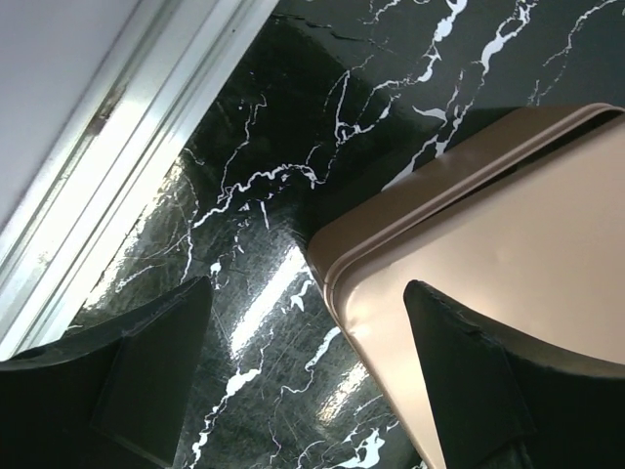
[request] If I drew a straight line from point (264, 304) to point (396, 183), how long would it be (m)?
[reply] 0.11m
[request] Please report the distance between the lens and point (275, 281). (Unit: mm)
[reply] 244mm
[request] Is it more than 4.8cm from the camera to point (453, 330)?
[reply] Yes
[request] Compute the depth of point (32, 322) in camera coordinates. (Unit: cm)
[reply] 22cm
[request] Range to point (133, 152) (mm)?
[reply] 207mm
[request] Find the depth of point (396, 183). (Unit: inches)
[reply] 9in
